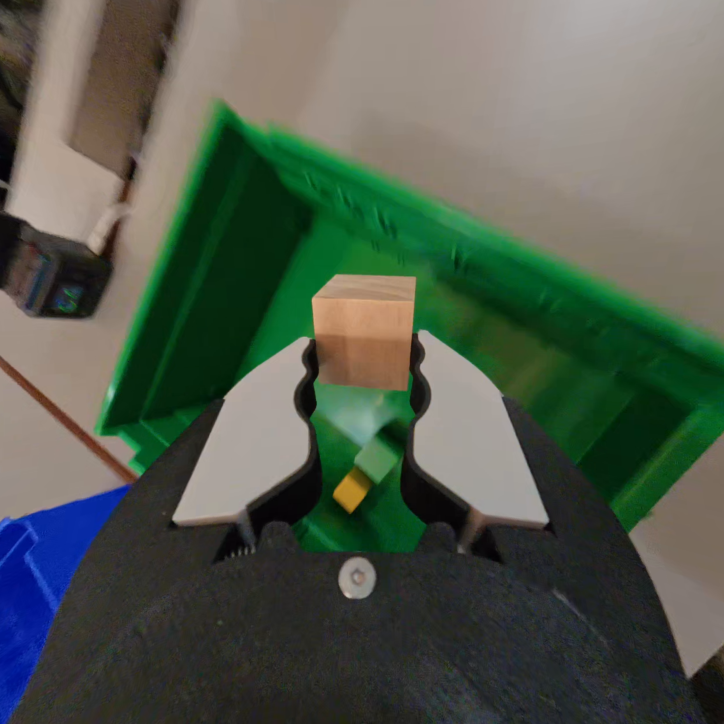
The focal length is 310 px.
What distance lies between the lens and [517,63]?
207mm

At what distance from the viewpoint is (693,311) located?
0.19 meters

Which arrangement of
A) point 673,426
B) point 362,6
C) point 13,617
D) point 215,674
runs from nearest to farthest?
point 215,674 → point 673,426 → point 362,6 → point 13,617

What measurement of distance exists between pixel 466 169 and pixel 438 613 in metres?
0.25

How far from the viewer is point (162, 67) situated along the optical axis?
29.4 centimetres

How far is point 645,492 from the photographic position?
0.16 m

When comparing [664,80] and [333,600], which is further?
[664,80]

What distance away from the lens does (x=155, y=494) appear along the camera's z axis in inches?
2.63

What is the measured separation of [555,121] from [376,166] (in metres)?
0.12

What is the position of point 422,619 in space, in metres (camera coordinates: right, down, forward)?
(0.009, 0.037, 0.045)

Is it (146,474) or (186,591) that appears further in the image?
(146,474)

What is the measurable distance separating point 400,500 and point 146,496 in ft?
0.71

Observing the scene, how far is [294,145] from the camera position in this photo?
0.492 ft

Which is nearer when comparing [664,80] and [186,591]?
[186,591]

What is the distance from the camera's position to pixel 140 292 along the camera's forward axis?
1.057 feet

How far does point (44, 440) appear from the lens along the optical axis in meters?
0.39

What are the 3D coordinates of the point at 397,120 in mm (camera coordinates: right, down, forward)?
(26, -178, 233)

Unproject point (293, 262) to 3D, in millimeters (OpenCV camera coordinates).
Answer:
(-58, -84, 265)

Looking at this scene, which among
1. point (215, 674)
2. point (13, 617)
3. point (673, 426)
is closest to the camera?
point (215, 674)

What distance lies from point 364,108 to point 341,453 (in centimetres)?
27.1

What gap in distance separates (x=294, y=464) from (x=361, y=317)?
6.5 centimetres

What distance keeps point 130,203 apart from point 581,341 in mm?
410

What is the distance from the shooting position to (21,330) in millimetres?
383
